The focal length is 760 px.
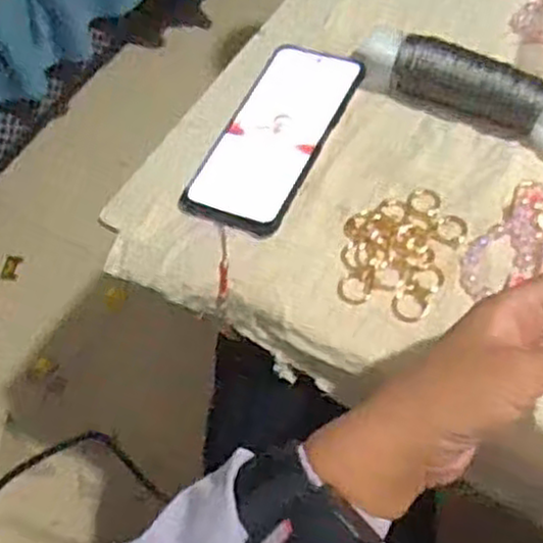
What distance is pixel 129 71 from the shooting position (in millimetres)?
1312

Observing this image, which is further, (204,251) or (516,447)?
(204,251)

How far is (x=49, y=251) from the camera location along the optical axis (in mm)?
1169

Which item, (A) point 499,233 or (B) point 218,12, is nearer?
(A) point 499,233

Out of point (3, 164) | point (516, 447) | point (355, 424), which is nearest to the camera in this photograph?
point (355, 424)

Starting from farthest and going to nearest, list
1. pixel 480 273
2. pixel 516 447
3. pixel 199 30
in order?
pixel 199 30
pixel 480 273
pixel 516 447

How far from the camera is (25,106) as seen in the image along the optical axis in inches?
44.29

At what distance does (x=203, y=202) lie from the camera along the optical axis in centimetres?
53.0

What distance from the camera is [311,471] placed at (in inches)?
13.25

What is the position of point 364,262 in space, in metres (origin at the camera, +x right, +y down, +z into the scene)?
(0.062, -0.006, 0.502)

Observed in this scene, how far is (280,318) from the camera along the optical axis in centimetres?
49.1

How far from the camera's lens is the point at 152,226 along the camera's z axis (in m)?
0.54

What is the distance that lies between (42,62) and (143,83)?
0.23m

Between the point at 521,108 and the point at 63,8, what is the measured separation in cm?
77.1

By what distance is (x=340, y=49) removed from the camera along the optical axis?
58.4 cm

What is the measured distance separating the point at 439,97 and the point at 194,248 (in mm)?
207

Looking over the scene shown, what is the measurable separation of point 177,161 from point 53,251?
2.214 ft

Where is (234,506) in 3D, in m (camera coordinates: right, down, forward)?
(-0.016, 0.104, 0.336)

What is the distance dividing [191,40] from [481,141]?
0.95 metres

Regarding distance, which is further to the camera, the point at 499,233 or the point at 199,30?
the point at 199,30

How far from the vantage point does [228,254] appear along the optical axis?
51.1cm

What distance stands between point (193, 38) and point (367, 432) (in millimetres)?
1172

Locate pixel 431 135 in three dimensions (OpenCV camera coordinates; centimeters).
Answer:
(11.7, -10.0, 55.0)
